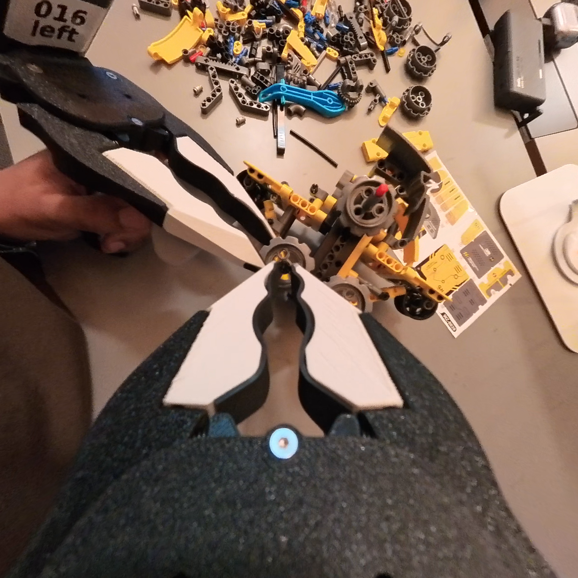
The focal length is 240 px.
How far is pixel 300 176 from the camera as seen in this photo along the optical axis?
0.27 metres

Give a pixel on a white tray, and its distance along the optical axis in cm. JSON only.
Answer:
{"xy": [544, 250], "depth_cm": 31.2}

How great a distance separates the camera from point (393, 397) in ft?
0.21

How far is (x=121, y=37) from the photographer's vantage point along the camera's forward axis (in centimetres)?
24.9

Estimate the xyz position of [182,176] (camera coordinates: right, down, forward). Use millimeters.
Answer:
(-72, -76, 164)

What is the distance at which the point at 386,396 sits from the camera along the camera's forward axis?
0.216 feet

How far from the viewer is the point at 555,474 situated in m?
0.28

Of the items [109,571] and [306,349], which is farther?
[306,349]

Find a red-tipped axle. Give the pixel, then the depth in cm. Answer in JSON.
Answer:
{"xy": [380, 191], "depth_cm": 13.2}

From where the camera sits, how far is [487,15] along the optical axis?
34.7cm

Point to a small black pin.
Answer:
[252,267]

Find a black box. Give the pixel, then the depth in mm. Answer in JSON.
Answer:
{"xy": [516, 62], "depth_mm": 316}

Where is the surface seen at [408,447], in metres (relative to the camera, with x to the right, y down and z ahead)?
(0.027, 0.036, 0.055)

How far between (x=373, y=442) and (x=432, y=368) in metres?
0.27

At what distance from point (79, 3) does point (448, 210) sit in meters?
0.35

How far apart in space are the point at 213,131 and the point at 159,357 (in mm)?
263

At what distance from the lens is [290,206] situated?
0.650 ft

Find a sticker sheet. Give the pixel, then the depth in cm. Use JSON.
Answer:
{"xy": [463, 265], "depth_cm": 29.2}

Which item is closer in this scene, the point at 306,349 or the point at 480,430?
the point at 306,349

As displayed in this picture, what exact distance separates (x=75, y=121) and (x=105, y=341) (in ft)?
0.56

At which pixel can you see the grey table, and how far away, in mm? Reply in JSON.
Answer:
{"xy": [156, 297], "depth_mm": 228}

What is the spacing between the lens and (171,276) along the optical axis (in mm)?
232

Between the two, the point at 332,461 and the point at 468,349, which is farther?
the point at 468,349
